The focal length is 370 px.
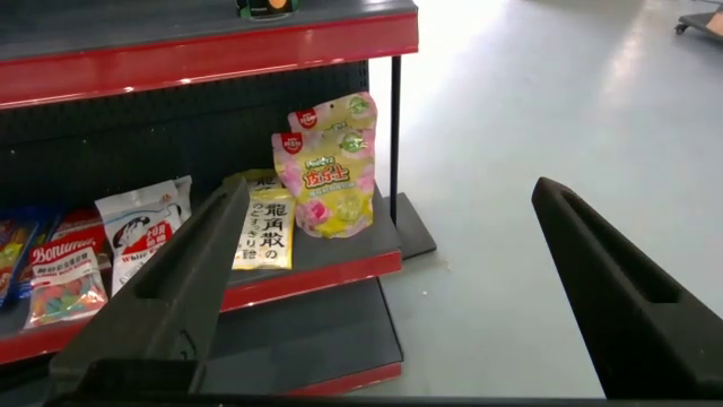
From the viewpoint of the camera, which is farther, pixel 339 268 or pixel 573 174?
pixel 573 174

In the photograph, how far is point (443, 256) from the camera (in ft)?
4.17

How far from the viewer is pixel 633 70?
2159mm

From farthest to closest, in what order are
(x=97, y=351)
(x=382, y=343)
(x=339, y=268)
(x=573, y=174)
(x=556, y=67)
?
(x=556, y=67) → (x=573, y=174) → (x=382, y=343) → (x=339, y=268) → (x=97, y=351)

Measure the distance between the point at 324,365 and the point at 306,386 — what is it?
64 mm

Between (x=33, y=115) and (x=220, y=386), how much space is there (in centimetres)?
69.7

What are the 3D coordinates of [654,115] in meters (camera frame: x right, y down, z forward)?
(1.488, -0.455, 1.877)

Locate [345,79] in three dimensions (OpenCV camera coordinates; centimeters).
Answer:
(-3.3, -25.2, 74.3)

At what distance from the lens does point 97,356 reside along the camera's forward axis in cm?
6.3

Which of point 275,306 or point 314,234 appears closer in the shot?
point 314,234

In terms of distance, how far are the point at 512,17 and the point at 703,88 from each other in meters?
1.18

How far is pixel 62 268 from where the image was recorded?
2.076ft

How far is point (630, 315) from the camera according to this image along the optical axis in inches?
3.06

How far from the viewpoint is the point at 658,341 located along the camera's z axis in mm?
71

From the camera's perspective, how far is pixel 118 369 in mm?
62

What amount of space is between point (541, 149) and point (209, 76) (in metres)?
1.63

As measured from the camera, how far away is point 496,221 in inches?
54.56

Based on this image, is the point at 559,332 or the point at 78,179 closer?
the point at 78,179

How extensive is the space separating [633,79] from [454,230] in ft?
5.33

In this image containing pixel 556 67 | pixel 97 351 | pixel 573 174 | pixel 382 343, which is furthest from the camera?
pixel 556 67

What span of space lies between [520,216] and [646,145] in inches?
33.80

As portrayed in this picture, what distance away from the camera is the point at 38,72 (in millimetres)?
332

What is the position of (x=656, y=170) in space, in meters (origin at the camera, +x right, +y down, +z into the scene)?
(1.282, -0.153, 1.606)
